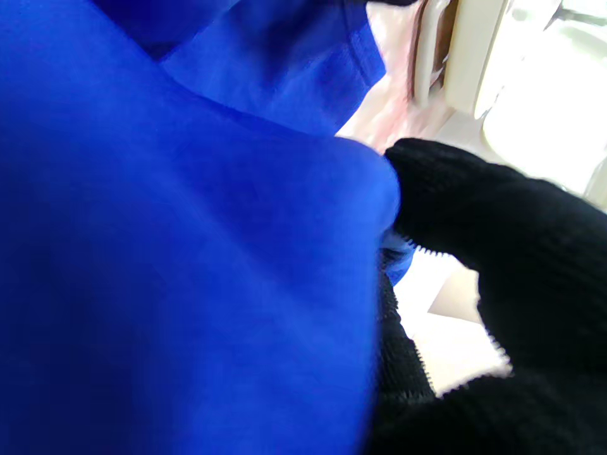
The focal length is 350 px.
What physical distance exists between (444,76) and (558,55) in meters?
0.32

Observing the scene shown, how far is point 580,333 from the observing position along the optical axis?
0.174 ft

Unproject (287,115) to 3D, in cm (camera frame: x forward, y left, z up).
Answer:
(22.2, 1.0, 7.2)

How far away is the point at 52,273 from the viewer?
5.8 cm

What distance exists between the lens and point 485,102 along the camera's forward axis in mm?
427

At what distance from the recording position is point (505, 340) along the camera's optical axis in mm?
65

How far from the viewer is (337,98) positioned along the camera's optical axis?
25.0 cm

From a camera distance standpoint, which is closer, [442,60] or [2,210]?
[2,210]

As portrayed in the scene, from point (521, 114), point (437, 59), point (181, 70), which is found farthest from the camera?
point (521, 114)

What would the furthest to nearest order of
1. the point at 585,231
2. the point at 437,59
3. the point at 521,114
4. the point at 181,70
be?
1. the point at 521,114
2. the point at 437,59
3. the point at 181,70
4. the point at 585,231

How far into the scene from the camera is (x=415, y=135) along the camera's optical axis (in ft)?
1.63

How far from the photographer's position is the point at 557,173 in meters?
0.50

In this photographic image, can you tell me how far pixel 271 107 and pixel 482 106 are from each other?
332 millimetres

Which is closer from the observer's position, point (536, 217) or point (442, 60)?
point (536, 217)

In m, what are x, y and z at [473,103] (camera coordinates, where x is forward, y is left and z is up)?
(0.408, -0.198, 0.145)

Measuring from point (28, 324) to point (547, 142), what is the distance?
64.4cm

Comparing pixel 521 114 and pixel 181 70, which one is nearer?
pixel 181 70

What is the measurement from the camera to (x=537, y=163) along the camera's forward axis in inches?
19.89

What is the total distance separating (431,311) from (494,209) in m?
0.38

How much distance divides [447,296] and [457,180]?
383 mm

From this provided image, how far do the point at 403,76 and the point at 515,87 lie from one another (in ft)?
0.92

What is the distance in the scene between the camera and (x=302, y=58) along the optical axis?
0.673 ft

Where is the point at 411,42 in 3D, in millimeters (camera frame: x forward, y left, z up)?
(350, -109, 187)
